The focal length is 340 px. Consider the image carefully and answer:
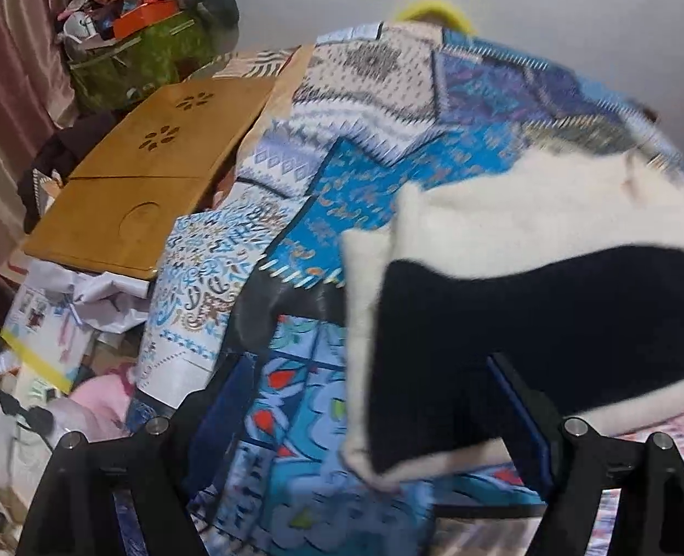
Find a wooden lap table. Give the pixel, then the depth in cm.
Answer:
[145, 183], 41.5 cm

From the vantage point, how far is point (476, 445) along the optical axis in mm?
127

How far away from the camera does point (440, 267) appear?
202 millimetres

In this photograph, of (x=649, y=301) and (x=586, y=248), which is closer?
(x=649, y=301)

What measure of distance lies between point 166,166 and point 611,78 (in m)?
1.796

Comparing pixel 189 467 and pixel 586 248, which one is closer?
pixel 189 467

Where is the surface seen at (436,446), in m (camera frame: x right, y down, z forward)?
(0.041, 0.075, 0.132)

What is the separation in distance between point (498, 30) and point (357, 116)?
1.181 m

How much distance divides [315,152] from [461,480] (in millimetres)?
367

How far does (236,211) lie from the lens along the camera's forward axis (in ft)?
0.988

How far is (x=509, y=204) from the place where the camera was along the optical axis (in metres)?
0.242

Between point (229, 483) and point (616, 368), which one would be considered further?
point (229, 483)

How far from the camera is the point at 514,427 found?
0.079 metres

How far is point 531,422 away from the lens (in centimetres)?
7.2

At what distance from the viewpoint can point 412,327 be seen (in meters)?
0.168

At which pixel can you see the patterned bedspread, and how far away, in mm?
[376, 95], 489 mm

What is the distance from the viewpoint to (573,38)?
0.917 meters

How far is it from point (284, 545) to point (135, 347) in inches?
13.46

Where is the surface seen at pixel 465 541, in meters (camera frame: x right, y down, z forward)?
(0.052, 0.119, 0.109)
